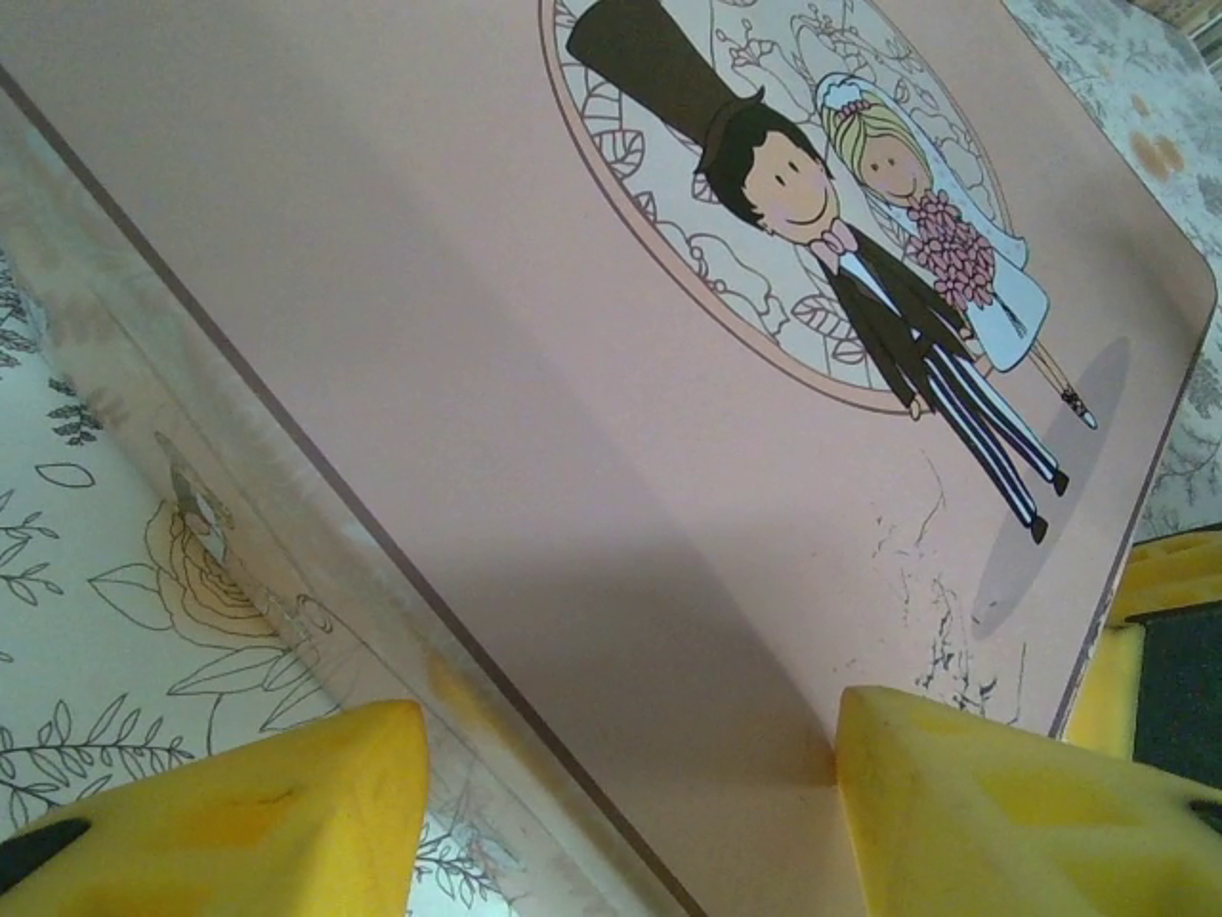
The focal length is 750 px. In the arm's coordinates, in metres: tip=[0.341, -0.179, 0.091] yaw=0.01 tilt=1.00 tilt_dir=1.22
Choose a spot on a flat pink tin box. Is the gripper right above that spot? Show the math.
Flat pink tin box: pixel (478, 384)
Where the gripper would land: (631, 731)
Gap right in the picture ≈ -0.026 m
Gap up in the picture ≈ 0.037 m
Picture right, in the arm's axes = (cos(yaw), sin(yaw)) = (cos(0.01), sin(0.01)) = (1.000, 0.010)
Picture up, in the arm's axes = (-sin(yaw), cos(yaw)) = (-0.010, 1.000)
Move = gap right × picture right + gap up × picture up = -0.026 × (1.000, 0.010) + 0.037 × (-0.010, 1.000) = (-0.026, 0.037) m
New position = tip + move = (0.341, -0.179) + (-0.026, 0.037) = (0.315, -0.142) m
Length of the move = √((-0.026)² + 0.037²) = 0.045 m
Lined up (within 0.02 m)? 0.045 ≥ 0.02, so no
